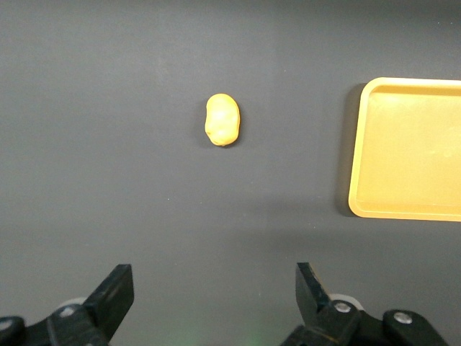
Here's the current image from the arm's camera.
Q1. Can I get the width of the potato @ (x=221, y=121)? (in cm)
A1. ~6.4 centimeters

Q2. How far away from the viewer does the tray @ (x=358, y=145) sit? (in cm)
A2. ~53.0 centimeters

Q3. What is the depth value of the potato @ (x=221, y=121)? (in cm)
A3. ~51.0 centimeters

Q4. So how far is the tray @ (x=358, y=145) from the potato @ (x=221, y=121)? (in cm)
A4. ~26.4 centimeters

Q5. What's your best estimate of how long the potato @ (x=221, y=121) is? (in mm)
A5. ~95 millimeters

